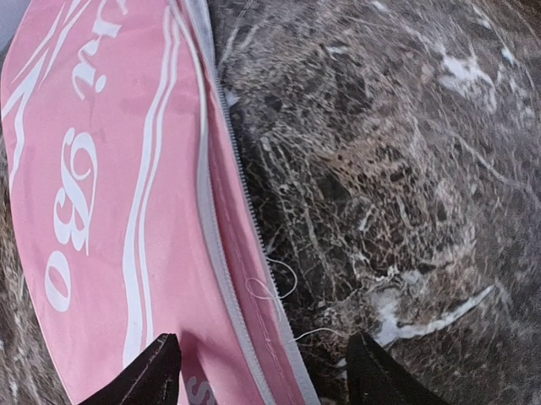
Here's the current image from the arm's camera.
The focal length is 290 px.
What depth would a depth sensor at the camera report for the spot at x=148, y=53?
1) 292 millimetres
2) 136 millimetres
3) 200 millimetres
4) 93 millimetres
2)
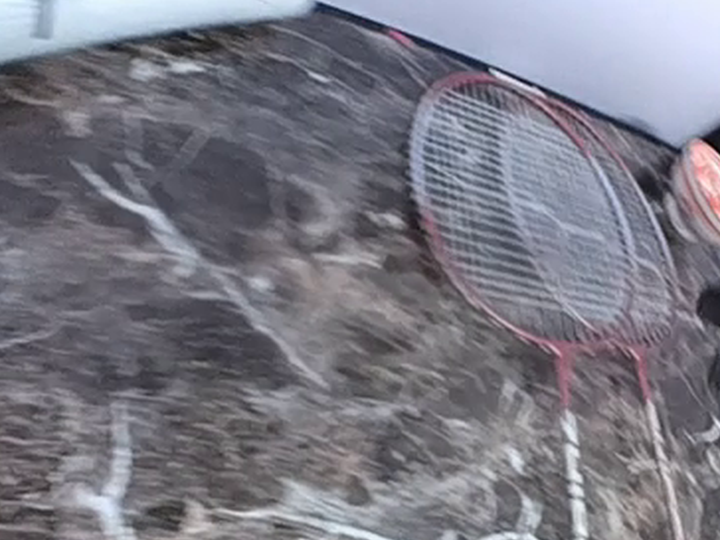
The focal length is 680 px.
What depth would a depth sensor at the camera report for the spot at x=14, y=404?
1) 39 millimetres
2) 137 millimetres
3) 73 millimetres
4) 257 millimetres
4)
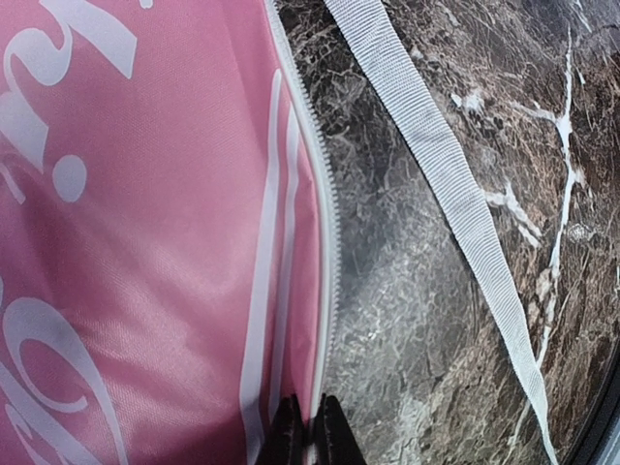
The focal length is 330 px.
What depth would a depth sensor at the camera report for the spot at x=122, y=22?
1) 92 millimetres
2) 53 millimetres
1)
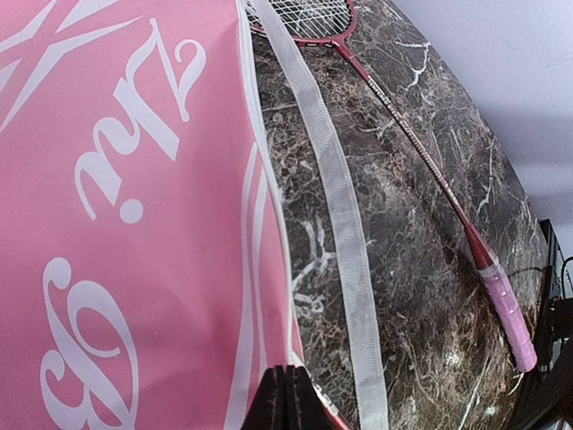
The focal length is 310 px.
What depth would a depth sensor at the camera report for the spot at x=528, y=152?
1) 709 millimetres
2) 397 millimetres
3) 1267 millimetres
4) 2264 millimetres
2)
